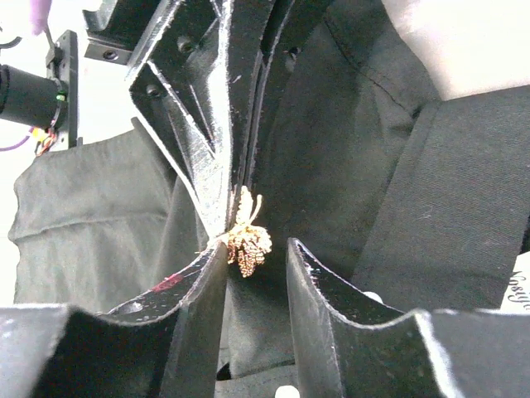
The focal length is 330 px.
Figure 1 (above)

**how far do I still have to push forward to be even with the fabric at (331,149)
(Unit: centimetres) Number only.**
5.2

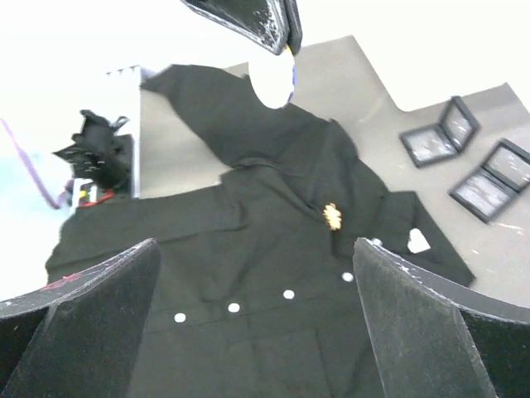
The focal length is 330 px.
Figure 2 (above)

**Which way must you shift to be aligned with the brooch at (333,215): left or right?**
right

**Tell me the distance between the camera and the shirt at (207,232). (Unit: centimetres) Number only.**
53.2

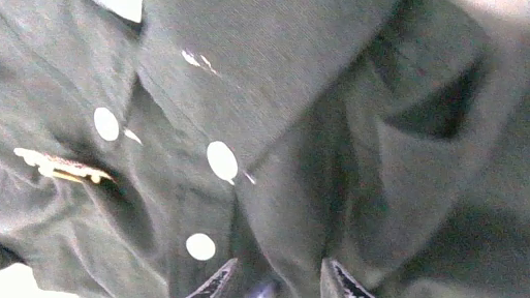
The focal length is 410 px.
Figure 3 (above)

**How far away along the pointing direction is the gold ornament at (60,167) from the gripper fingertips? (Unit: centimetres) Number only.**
7.1

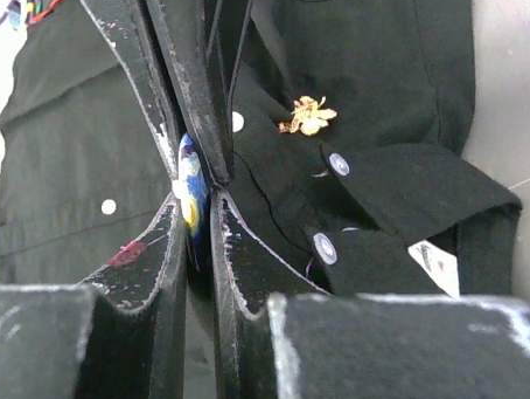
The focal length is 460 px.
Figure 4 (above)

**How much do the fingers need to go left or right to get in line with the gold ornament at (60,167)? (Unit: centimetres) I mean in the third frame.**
11.7 to the left

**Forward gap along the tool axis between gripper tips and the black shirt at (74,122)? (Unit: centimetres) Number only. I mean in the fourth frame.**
21.0

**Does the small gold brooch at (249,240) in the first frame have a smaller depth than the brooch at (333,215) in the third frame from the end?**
Yes

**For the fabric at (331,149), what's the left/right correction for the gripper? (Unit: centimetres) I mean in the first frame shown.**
3.9 to the right

